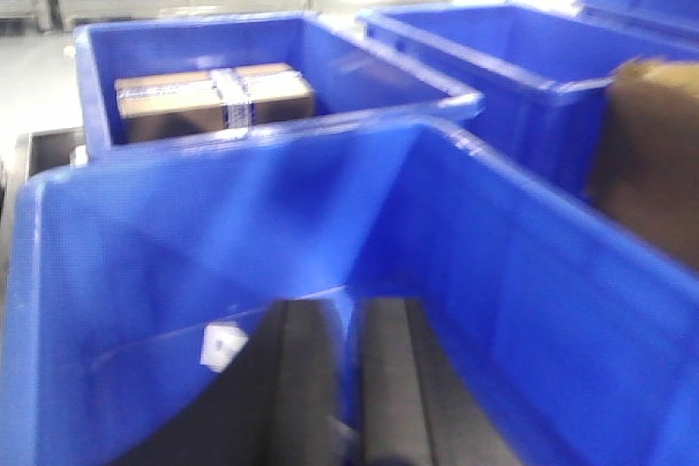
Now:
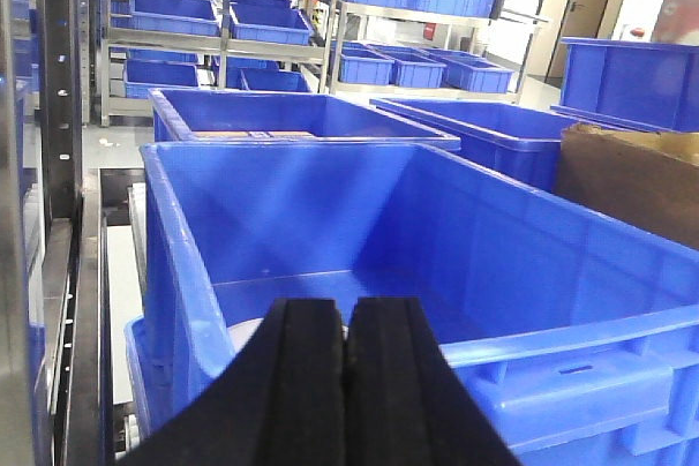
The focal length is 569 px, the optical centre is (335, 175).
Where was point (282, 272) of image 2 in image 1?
[253, 304]
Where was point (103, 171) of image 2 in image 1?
[37, 136]
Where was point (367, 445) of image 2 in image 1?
on the gripper
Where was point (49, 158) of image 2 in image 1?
out of view
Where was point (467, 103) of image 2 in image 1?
[474, 8]
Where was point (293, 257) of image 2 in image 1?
[266, 287]
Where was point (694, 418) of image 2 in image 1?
out of view
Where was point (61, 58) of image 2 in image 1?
out of view
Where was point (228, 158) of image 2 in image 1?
[160, 180]
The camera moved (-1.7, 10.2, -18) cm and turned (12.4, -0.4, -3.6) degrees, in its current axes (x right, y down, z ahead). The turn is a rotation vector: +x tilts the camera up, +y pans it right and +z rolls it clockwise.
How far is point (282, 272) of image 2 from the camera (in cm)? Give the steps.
Match in image 1: (253, 304)
Lens distortion: small
With the camera's turn undone = (253, 304) rotated by (-12.4, 0.4, 3.6) degrees = (238, 436)
Parallax in y = 436 − 272 = 164 px
Pixels from centre = 436 − 175 = 261 px
Depth = (focal length × move down − pixels from centre × move ahead) / parallax = (569 × 10.2 − 261 × (-18)) / 164 = (5803.8 − (-4698)) / 164 = 10501.8 / 164 = 64.0 cm
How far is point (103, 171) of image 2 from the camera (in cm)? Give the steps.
Match in image 1: (37, 136)
Lens distortion: small
With the camera's turn undone = (37, 136) rotated by (-12.4, 0.4, 3.6) degrees = (40, 241)
Parallax in y = 241 − 171 = 70 px
Pixels from centre = 241 − 175 = 66 px
Depth = (focal length × move down − pixels from centre × move ahead) / parallax = (569 × 10.2 − 66 × (-18)) / 70 = (5803.8 − (-1188)) / 70 = 6991.8 / 70 = 99.9 cm
